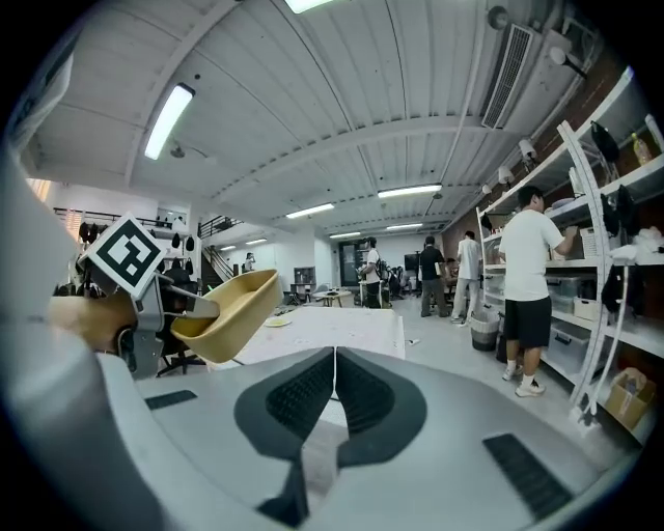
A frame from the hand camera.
Point (359, 336) — depth?
A) 0.25 metres
B) 0.38 metres
C) 0.17 metres
D) 0.58 metres
D
Point (340, 193) — depth?
A) 0.96 metres
B) 3.61 metres
C) 1.49 metres
D) 2.32 metres
B
Point (304, 343) — depth?
A) 0.76 metres
B) 0.52 metres
B
